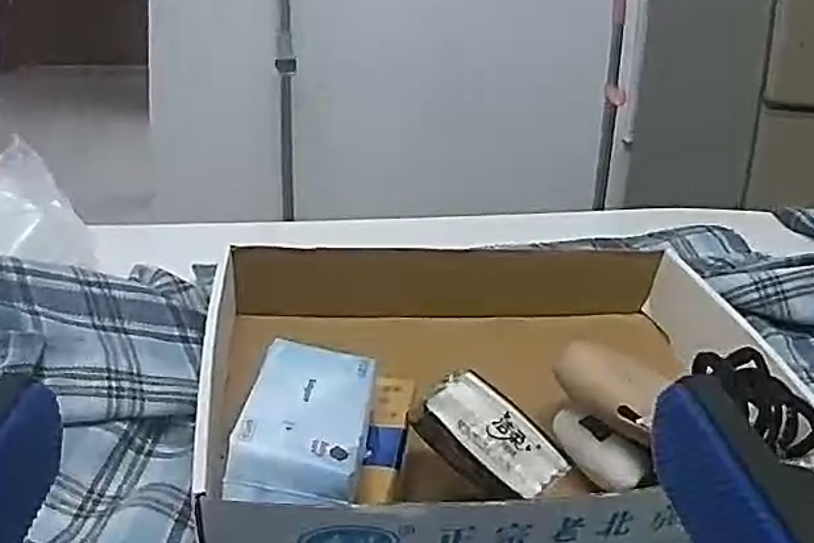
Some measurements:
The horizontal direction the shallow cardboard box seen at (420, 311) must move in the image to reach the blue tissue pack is left.
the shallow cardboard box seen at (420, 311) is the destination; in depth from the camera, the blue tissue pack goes farther
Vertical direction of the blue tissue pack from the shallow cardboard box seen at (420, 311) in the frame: down
